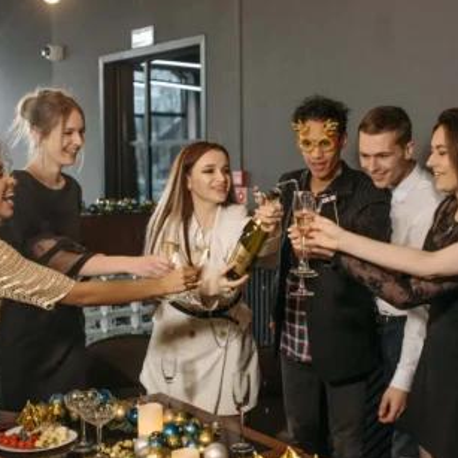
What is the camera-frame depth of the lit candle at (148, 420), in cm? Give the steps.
Opposite edges: (149, 402), (149, 436)
True size across the line of sight ≈ 9.1 cm
Apparent size = 436 − 402 = 34 px
Focal length ≈ 760 px
Depth = focal length × true size / apparent size = 760 × 9.1 / 34 = 203.4 cm
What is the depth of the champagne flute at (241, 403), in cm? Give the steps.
Opposite edges: (238, 371), (242, 457)
True size across the line of sight ≈ 23.2 cm
Apparent size = √((242 − 238)² + (457 − 371)²) = 86 px
Depth = focal length × true size / apparent size = 760 × 23.2 / 86 = 205.0 cm
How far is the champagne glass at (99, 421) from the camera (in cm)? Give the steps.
Opposite edges: (116, 403), (96, 448)
True size across the line of sight ≈ 13.3 cm
Apparent size = √((116 − 96)² + (448 − 403)²) = 49 px
Depth = focal length × true size / apparent size = 760 × 13.3 / 49 = 206.3 cm
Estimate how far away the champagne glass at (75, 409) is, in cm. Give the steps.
Opposite edges: (75, 389), (78, 452)
True size across the line of sight ≈ 17.2 cm
Apparent size = √((78 − 75)² + (452 − 389)²) = 63 px
Depth = focal length × true size / apparent size = 760 × 17.2 / 63 = 207.5 cm
